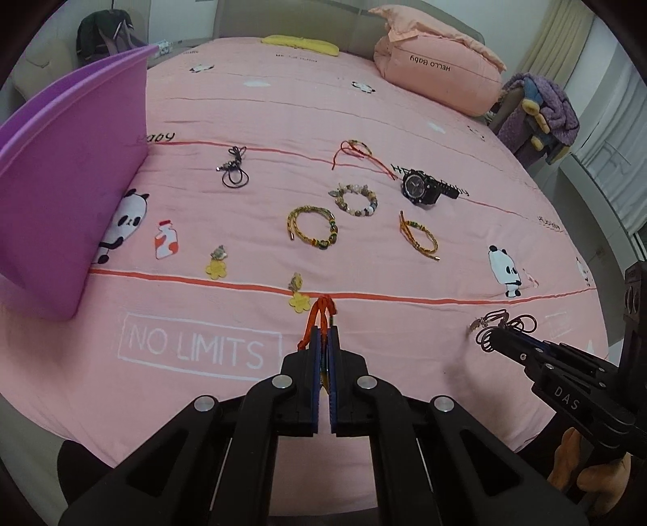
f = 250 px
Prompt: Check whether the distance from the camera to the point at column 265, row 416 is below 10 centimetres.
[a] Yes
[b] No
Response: [a]

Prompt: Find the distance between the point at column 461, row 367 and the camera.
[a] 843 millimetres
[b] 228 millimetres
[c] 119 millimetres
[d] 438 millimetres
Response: [b]

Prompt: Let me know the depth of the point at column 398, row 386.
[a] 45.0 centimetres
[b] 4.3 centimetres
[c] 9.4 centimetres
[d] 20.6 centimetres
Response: [d]

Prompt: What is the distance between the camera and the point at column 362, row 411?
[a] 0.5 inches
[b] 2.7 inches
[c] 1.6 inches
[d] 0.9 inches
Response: [b]

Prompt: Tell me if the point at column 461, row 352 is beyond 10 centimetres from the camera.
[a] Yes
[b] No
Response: [a]

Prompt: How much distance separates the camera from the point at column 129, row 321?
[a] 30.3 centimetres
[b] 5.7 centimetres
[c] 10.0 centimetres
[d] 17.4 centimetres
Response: [d]

